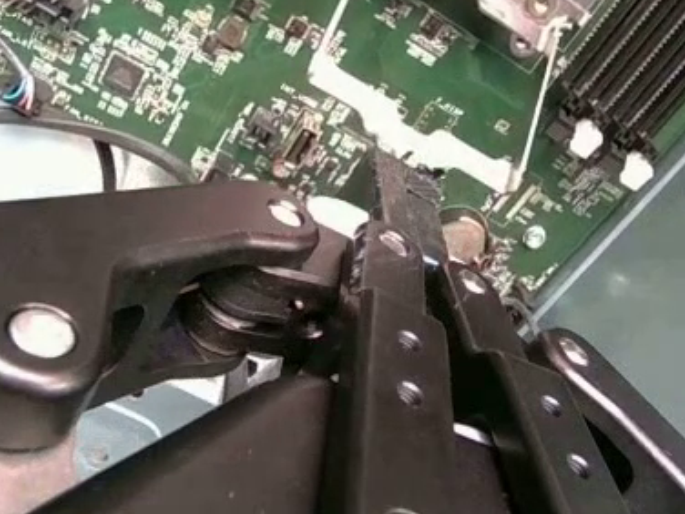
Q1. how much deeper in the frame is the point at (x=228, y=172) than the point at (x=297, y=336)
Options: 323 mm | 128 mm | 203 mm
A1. 128 mm

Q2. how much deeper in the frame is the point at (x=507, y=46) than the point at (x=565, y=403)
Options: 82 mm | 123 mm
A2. 123 mm

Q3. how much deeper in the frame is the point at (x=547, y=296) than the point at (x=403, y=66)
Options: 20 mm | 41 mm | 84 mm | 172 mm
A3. 41 mm

